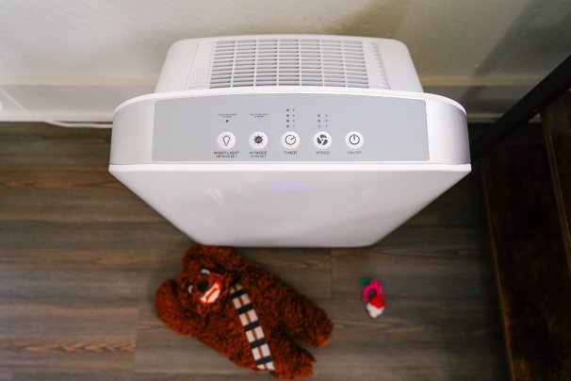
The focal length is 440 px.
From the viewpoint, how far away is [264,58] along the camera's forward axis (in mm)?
615

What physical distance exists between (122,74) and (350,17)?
1.69 ft

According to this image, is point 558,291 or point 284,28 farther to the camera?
point 558,291

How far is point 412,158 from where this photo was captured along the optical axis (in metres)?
0.52

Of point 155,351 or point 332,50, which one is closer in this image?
point 332,50

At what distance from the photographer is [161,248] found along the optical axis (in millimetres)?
1067

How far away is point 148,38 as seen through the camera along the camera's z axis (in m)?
0.82

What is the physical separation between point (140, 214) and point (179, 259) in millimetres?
150

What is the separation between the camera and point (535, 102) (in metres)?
0.75

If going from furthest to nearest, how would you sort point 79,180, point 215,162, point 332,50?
1. point 79,180
2. point 332,50
3. point 215,162

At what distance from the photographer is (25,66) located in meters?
0.94

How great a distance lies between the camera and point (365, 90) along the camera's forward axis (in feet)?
1.72

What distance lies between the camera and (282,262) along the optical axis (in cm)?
105

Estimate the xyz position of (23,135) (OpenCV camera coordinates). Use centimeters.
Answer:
(-68, -14, 115)

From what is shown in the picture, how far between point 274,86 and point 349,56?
0.15 m

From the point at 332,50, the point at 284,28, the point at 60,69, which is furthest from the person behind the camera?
the point at 60,69

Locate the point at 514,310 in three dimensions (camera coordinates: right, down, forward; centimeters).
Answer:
(50, 26, 96)

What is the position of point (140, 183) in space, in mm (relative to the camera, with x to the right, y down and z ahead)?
(-187, -9, 572)

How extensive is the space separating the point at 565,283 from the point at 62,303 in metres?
1.13

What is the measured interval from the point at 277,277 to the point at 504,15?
0.70 metres

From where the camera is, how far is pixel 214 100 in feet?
1.72

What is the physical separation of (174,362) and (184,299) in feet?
0.49

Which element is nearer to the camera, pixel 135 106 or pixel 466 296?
pixel 135 106
